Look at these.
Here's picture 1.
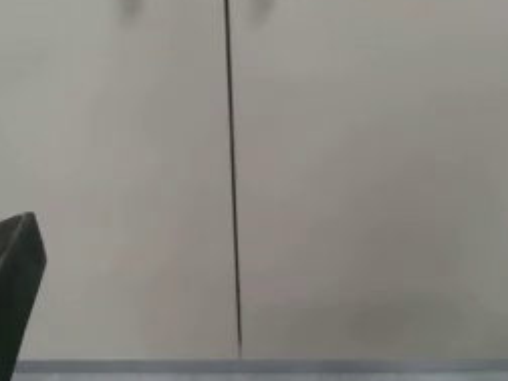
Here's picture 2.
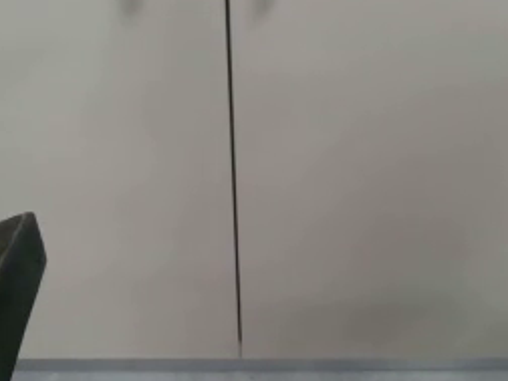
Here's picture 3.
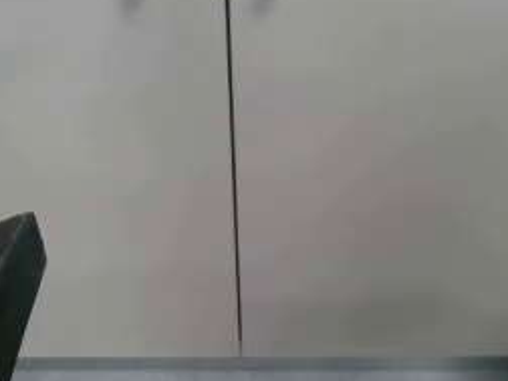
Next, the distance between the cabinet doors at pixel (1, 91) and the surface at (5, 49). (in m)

0.032 m.

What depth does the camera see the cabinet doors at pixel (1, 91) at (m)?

0.434 m.

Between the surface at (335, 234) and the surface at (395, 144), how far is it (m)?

0.098 m.

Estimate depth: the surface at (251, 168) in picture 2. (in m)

0.490 m.

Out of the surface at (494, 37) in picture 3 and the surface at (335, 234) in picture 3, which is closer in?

The surface at (494, 37) in picture 3.

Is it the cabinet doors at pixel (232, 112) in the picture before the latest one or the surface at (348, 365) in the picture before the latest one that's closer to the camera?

The cabinet doors at pixel (232, 112) in the picture before the latest one.

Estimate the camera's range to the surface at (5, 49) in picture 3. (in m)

0.414 m.

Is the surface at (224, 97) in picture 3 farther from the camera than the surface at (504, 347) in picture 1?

No.

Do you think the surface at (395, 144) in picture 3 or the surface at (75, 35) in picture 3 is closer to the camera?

The surface at (75, 35) in picture 3.

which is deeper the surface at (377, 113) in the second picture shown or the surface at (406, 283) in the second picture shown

The surface at (406, 283) in the second picture shown.

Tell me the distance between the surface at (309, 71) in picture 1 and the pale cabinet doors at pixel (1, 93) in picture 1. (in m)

0.195 m.

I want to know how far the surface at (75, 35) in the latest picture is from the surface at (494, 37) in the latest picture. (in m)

0.255 m.

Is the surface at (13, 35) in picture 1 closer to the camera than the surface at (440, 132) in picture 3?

Yes.

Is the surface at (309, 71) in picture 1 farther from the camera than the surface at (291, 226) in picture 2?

No.

